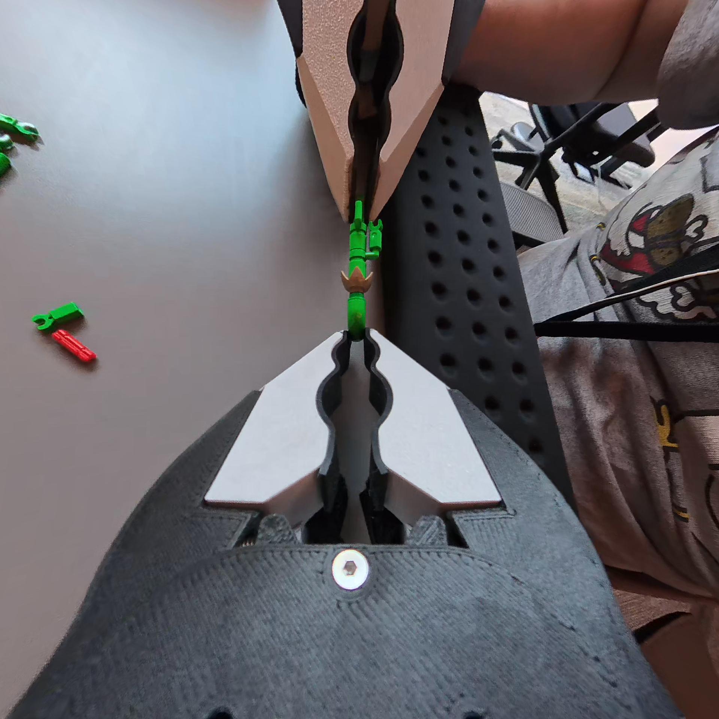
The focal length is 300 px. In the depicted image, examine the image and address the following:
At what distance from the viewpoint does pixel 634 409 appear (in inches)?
7.96

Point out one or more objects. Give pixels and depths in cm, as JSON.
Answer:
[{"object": "tan flower-shaped collar", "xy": [356, 281], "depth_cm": 13.0}]

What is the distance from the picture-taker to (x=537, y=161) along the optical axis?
1.354 metres

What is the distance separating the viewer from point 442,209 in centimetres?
19.2

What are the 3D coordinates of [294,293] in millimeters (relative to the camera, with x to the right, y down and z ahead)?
(-35, -35, 160)

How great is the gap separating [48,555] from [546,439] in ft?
0.699

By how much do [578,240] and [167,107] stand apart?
32.2 cm

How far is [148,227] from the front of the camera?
14.3 centimetres

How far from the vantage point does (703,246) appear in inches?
7.24

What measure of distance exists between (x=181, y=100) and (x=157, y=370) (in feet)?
0.526

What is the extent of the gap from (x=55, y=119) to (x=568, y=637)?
0.826 ft

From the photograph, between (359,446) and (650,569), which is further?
(650,569)

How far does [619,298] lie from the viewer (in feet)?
0.667

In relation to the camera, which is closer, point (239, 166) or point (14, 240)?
point (14, 240)

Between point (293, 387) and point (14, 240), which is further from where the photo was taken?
point (14, 240)

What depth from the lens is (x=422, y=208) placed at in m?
0.187

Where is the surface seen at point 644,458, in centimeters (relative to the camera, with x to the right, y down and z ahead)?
(18.8, 6.5, 19.9)

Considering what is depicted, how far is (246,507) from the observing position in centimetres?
6.4
